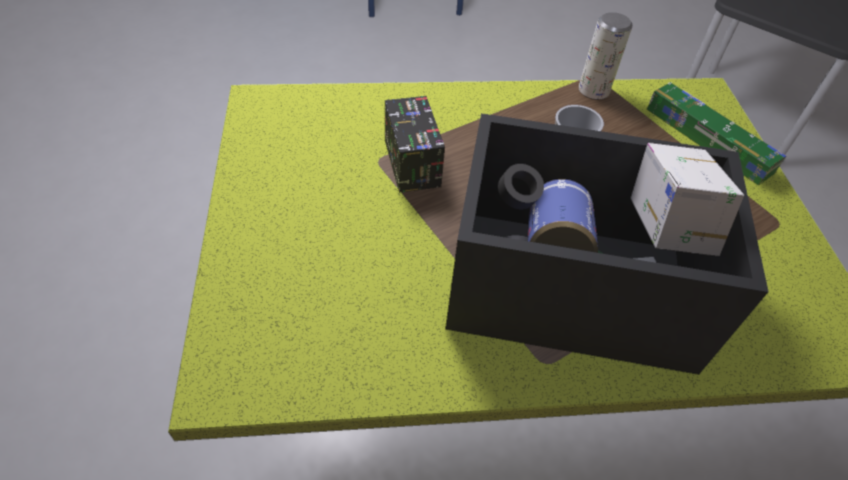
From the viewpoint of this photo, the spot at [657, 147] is 70.1 centimeters away.
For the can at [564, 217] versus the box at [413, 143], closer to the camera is the can.
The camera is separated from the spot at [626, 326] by 67.0 centimeters.
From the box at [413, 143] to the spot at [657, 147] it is 30.9 centimeters.
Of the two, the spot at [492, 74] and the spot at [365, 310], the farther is the spot at [492, 74].
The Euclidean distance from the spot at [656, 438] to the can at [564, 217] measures 107.7 centimeters.
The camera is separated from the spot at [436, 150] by 83.2 centimeters.
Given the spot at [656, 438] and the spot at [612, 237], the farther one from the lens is the spot at [656, 438].
